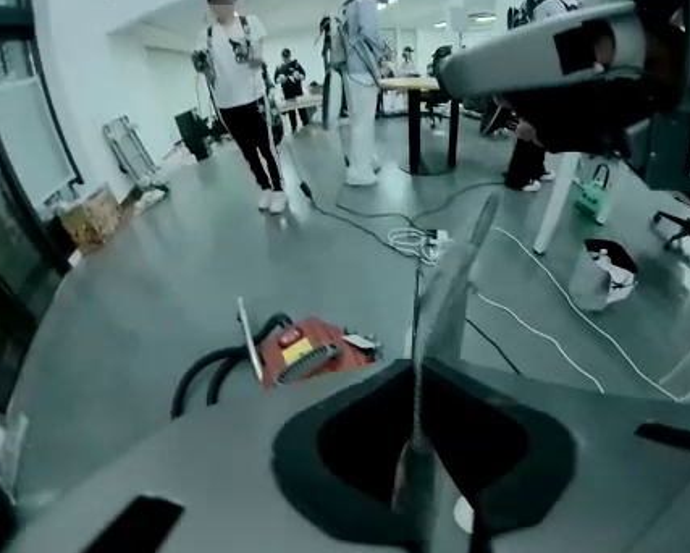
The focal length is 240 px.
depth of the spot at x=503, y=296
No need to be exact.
Close to 3 feet.

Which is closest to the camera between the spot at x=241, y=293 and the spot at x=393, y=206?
The spot at x=241, y=293 is closer.

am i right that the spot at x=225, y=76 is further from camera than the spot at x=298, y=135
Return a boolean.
false

